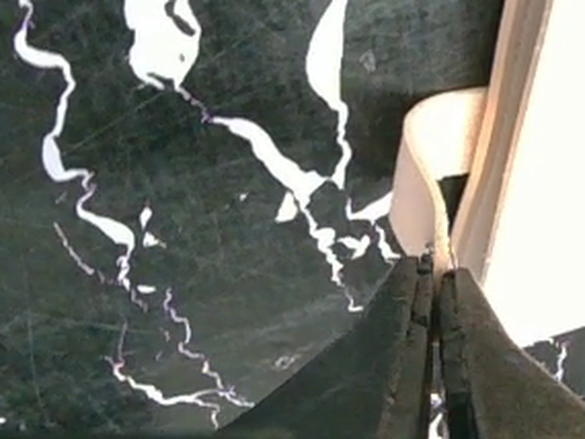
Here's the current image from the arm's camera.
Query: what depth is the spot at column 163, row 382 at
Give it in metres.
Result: 0.208 metres
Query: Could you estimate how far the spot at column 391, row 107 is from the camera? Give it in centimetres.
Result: 16.6 centimetres
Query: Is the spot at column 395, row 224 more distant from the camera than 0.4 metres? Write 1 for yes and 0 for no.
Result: 0
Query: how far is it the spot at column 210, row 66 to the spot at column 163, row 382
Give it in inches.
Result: 3.4 inches
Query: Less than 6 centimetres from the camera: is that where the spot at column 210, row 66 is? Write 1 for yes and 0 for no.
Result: 0
